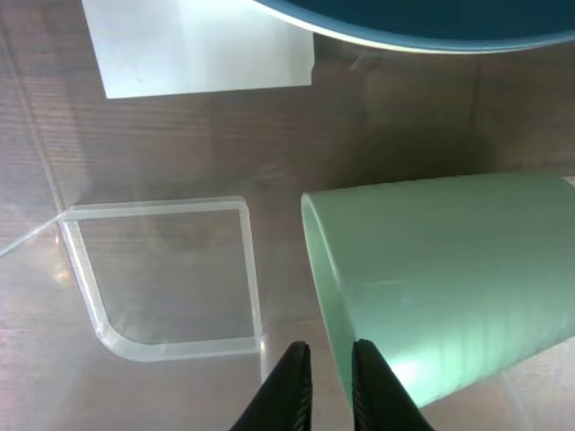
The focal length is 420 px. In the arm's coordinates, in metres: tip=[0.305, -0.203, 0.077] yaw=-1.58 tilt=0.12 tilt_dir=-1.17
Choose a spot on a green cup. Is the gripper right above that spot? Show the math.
Green cup: at (462, 264)
Spot straight below the gripper: (312, 210)
Error right in the image ≈ 0.039 m
Error up in the image ≈ 0.008 m (measured in the arm's xy plane; from this camera angle, the point appears below the landing spot)
Image right, in the arm's axes = (cos(yaw), sin(yaw)) = (cos(-1.58), sin(-1.58)) = (-0.009, -1.000)
Image up, in the arm's axes = (-sin(yaw), cos(yaw)) = (1.000, -0.009)
Move = error right × image right + error up × image up = 0.039 × (-0.009, -1.000) + 0.008 × (1.000, -0.009) = (0.008, -0.039) m
Goal = tip + move = (0.305, -0.203) + (0.008, -0.039) = (0.313, -0.242) m
Length of the move = √(0.008² + (-0.039)²) = 0.040 m
Lined up (within 0.02 m)? 0.040 ≥ 0.02, so no
